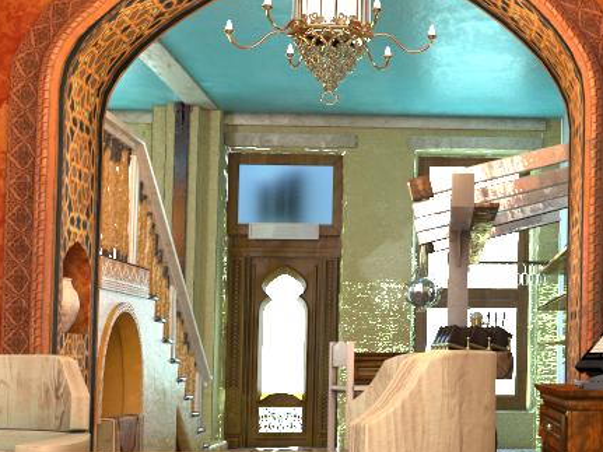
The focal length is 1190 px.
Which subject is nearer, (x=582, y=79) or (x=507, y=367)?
(x=582, y=79)

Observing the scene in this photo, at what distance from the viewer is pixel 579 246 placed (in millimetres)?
8302

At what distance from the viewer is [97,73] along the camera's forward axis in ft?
30.4

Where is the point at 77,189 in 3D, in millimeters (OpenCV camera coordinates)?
(-1550, -240, 9037)

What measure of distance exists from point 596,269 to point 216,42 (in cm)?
613

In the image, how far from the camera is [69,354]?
884 centimetres

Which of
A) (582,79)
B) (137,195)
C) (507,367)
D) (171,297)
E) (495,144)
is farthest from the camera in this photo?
(495,144)

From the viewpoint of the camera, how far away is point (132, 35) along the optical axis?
936 centimetres

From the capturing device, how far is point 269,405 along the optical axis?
16.2 metres

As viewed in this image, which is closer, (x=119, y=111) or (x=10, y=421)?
(x=10, y=421)

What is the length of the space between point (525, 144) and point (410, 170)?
157 cm

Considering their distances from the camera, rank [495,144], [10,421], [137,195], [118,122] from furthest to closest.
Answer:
[495,144] > [137,195] > [118,122] > [10,421]

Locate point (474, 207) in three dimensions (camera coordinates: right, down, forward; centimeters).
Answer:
(131, -14, 908)

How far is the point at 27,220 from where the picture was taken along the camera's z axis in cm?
849

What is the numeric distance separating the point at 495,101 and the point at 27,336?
26.8ft

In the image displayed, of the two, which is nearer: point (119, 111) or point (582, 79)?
point (582, 79)

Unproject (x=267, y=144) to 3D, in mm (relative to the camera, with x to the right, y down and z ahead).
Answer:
(-422, -1054, 16288)

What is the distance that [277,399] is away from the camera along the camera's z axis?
16.2 meters

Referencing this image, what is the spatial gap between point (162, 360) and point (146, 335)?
70cm

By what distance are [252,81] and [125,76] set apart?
1.43m

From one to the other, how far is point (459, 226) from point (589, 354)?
477 centimetres

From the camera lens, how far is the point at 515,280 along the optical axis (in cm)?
1413

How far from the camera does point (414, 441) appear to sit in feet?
4.49
